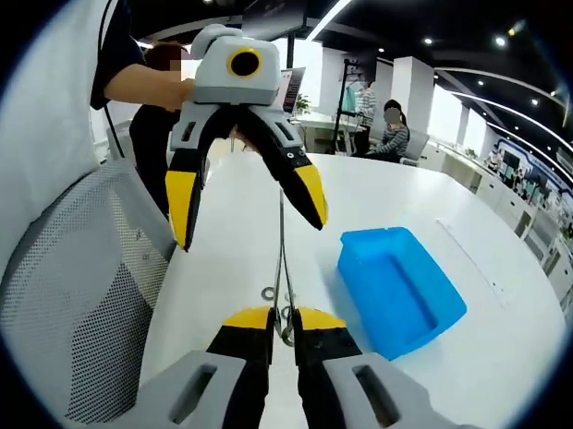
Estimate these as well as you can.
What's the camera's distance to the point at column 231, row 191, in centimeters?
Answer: 42.5 centimeters or so.
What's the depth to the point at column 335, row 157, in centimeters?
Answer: The camera is 71.8 centimeters from the point at column 335, row 157.
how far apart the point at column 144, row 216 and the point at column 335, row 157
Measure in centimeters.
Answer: 66.7 centimeters or so.
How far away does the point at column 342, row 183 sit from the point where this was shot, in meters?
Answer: Close to 0.511 meters.
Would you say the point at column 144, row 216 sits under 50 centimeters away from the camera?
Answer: Yes
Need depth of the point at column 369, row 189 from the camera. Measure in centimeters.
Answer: About 49.3 centimeters.
